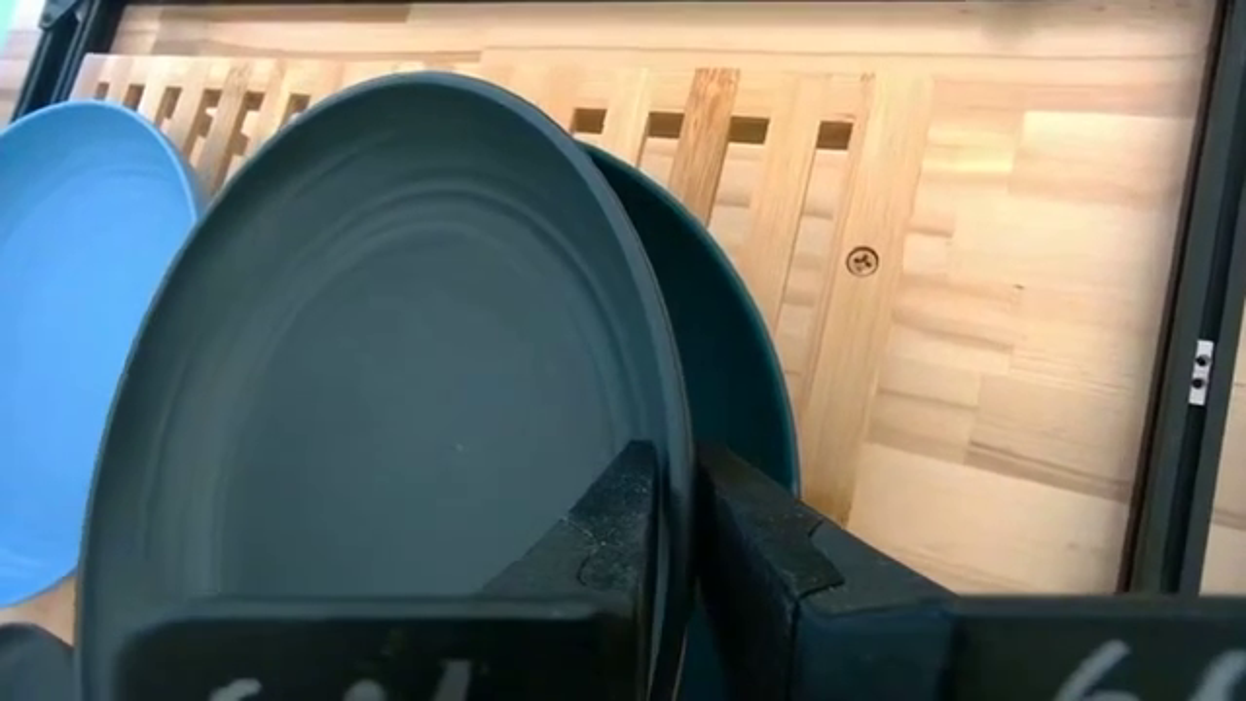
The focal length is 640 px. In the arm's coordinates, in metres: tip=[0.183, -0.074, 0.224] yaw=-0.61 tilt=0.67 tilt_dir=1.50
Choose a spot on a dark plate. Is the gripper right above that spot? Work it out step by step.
Dark plate: at (392, 370)
Spot straight below the gripper: (811, 478)
Gap right in the image ≈ -0.078 m
Gap up in the image ≈ 0.024 m
Image right, in the arm's axes = (cos(yaw), sin(yaw)) = (cos(-0.61), sin(-0.61)) = (0.820, -0.573)
Image up, in the arm's axes = (-sin(yaw), cos(yaw)) = (0.573, 0.820)
Move = gap right × image right + gap up × image up = -0.078 × (0.820, -0.573) + 0.024 × (0.573, 0.820) = (-0.050, 0.064) m
Target = tip + move = (0.183, -0.074) + (-0.050, 0.064) = (0.133, -0.010) m
Distance to move = √((-0.050)² + 0.064²) = 0.081 m
Lined up (within 0.02 m)? 0.081 ≥ 0.02, so no
